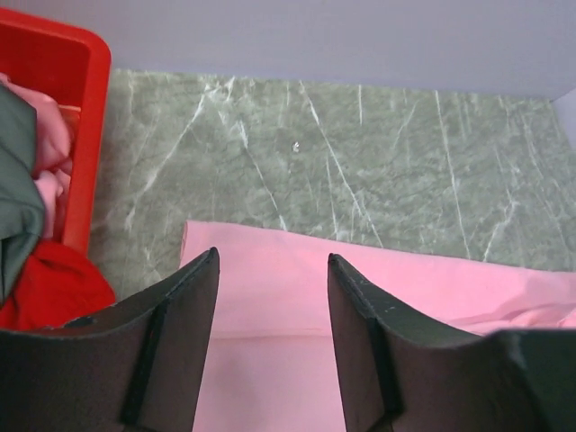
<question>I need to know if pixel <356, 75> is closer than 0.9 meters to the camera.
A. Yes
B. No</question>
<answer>A.</answer>
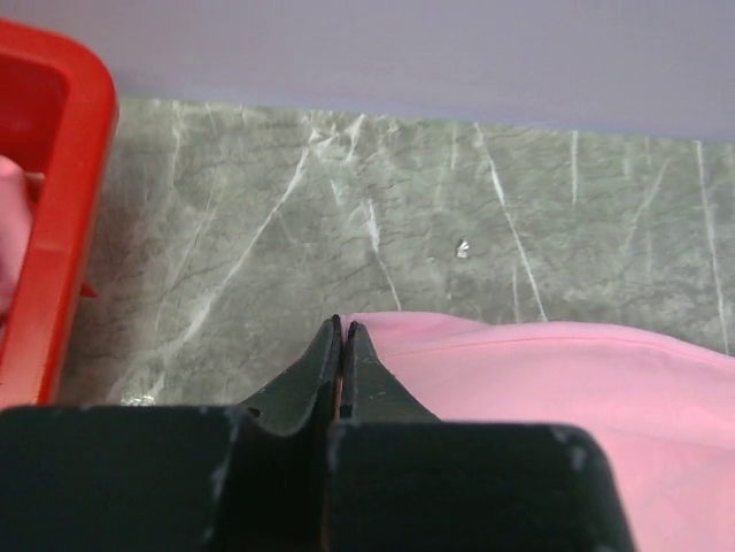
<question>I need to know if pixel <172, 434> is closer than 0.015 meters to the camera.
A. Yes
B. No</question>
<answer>B.</answer>
